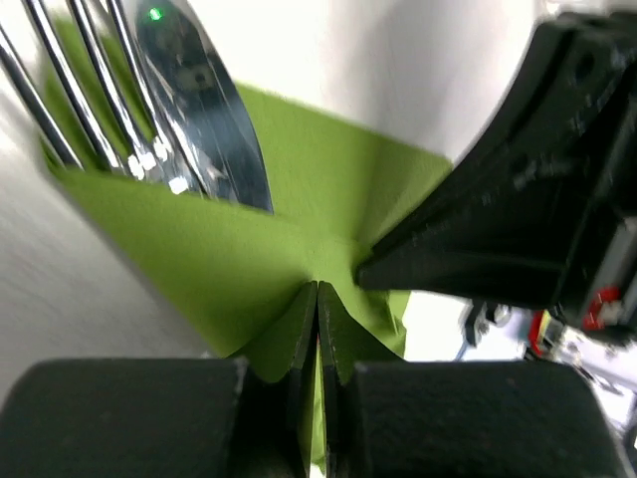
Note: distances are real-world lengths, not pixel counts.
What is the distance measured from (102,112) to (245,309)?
0.238 ft

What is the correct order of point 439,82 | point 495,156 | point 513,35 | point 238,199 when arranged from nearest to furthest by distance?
1. point 238,199
2. point 495,156
3. point 439,82
4. point 513,35

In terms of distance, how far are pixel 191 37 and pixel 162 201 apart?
0.041m

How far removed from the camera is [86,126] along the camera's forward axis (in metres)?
0.083

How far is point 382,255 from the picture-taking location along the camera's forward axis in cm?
16.3

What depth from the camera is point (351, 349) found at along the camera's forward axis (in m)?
0.083

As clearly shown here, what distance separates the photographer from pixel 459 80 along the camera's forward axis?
0.662 ft

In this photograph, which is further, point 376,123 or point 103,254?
point 376,123

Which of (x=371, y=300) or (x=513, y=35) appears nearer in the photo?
(x=371, y=300)

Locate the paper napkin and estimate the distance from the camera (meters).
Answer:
(229,249), 0.120 meters

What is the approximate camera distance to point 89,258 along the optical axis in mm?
93

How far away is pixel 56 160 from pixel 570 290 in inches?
6.79

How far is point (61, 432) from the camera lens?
3.0cm

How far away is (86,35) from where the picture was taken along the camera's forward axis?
78 millimetres

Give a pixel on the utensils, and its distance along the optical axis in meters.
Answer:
[184,95], 0.096 meters

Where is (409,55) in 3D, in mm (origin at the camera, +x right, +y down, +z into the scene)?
(42, -81, 161)

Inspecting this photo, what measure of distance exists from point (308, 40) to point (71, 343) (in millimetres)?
107

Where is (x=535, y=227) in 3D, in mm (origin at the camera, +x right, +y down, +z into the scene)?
(83, -7, 139)

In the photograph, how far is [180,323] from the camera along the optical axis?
4.72 inches
